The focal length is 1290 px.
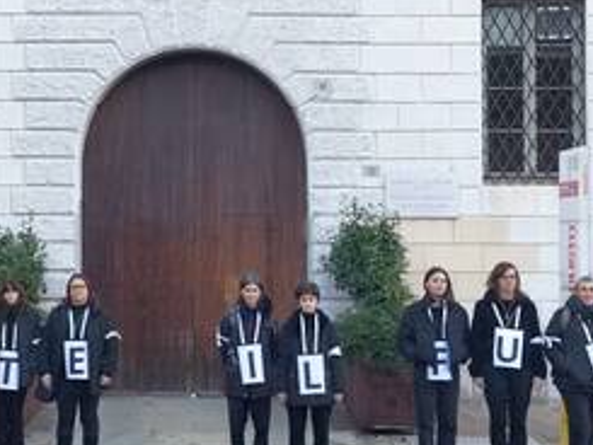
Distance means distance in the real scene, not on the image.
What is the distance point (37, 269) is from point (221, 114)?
2.82m

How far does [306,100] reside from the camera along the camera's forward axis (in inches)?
568

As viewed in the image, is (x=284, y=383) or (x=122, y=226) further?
(x=122, y=226)

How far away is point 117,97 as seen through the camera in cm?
1456

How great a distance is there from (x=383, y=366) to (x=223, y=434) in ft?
5.53

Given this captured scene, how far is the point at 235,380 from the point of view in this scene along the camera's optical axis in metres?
10.6

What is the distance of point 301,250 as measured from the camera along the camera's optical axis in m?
14.6

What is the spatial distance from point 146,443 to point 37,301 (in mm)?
2294

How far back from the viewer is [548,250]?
1466 centimetres

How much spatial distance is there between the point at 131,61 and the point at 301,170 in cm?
227

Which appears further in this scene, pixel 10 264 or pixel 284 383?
pixel 10 264

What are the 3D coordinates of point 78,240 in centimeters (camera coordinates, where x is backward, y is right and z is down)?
(-1433, -244, 20)

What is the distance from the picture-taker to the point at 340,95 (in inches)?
570

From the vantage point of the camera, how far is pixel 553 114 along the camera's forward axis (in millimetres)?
14872

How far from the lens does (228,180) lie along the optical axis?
14636 millimetres

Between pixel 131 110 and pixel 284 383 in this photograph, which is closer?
pixel 284 383

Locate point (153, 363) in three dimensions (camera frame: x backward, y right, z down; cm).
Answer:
(-1457, -162, 160)

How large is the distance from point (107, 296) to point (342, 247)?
9.08 feet

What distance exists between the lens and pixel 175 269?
14547 millimetres

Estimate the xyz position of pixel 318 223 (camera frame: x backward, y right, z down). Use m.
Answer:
(-14.41, 0.24, 0.01)

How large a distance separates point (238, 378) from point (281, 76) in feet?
15.8
